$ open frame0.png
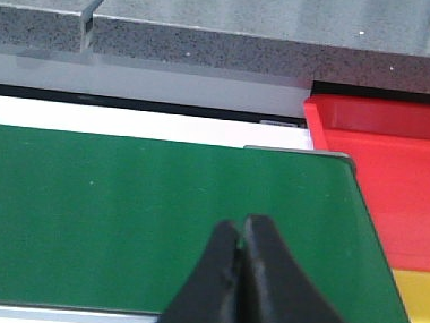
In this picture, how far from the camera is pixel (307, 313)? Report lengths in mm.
About 80 mm.
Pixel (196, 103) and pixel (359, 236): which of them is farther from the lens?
Pixel (196, 103).
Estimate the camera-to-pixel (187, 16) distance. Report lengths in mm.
About 535 mm.
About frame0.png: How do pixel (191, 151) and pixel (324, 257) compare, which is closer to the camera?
Pixel (324, 257).
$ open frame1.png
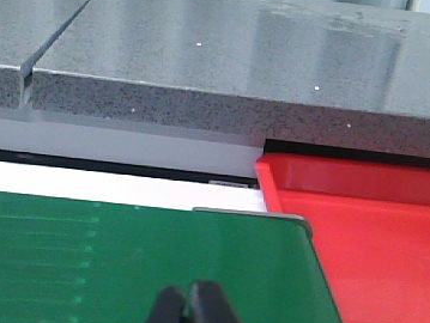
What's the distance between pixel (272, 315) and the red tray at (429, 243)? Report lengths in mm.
About 272 mm.
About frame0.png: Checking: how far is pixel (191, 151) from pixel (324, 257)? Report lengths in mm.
About 119 mm.
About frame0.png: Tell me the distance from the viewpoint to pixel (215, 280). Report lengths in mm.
About 89 mm.
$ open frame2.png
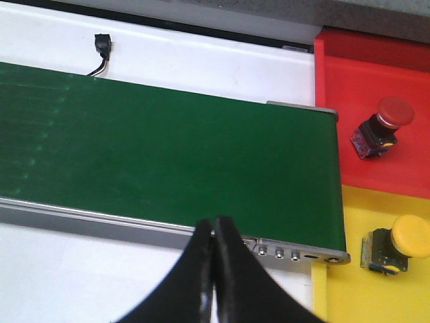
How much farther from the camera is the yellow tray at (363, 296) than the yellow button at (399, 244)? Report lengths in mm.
About 45 mm.
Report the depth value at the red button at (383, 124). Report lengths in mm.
About 362 mm.
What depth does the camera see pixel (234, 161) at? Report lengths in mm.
About 318 mm.
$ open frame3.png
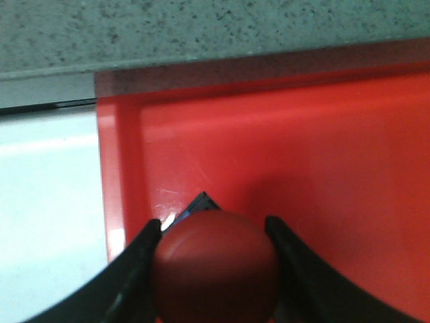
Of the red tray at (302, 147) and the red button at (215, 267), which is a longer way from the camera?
The red tray.
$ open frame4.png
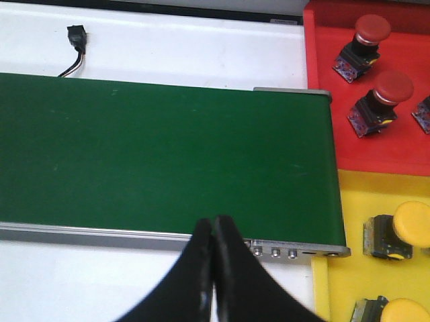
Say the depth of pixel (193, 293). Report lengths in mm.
About 70 mm.
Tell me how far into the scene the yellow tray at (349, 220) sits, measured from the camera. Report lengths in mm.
About 343 mm.
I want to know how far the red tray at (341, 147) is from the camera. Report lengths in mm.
About 381 mm.
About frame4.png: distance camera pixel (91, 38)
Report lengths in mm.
About 450 mm.
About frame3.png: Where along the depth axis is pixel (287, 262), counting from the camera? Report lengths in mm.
About 85 mm.
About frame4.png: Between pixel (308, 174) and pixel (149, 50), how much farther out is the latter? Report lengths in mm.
About 150 mm.
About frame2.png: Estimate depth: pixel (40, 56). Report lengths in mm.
About 464 mm.
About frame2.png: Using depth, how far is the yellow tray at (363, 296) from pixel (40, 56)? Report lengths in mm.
About 494 mm.
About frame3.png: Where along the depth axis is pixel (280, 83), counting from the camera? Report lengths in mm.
About 243 mm.
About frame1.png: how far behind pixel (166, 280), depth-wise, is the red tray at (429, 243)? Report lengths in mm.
About 211 mm.
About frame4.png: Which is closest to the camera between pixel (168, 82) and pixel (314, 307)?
Pixel (314, 307).
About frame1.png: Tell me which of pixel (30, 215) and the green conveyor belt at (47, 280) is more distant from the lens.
Pixel (30, 215).
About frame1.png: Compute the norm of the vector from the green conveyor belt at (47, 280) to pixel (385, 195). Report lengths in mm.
About 374 mm.
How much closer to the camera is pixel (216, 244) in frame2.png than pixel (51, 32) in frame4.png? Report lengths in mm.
360 mm.
